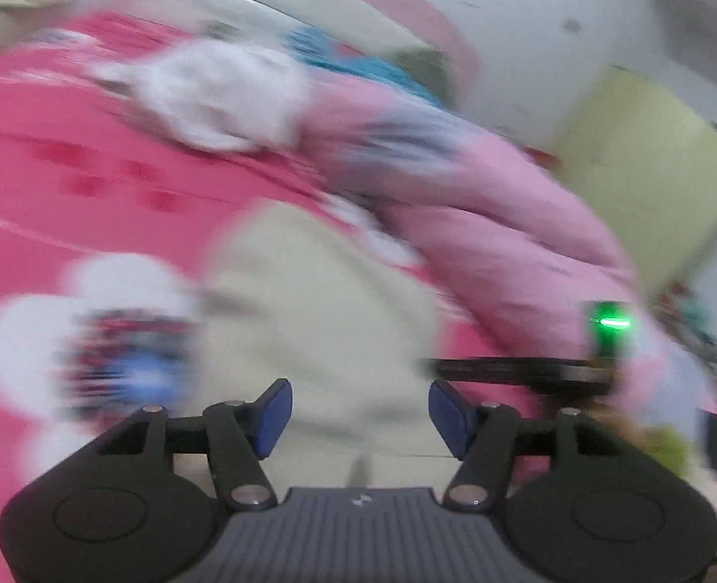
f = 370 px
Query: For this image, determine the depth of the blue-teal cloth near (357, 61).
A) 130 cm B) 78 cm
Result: B
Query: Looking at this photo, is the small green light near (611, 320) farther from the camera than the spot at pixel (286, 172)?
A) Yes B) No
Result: B
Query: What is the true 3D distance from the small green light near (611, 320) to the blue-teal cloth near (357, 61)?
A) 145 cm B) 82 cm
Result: B
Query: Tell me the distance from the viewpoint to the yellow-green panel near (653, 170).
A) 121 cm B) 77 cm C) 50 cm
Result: A
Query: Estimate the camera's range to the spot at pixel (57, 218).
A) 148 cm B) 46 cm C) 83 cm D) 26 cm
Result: D
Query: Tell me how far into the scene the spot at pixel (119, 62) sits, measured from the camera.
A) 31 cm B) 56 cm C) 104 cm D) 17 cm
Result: B
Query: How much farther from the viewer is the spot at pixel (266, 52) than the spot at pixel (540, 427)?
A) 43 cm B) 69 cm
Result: A
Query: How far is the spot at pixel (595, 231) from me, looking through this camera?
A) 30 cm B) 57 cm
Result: B
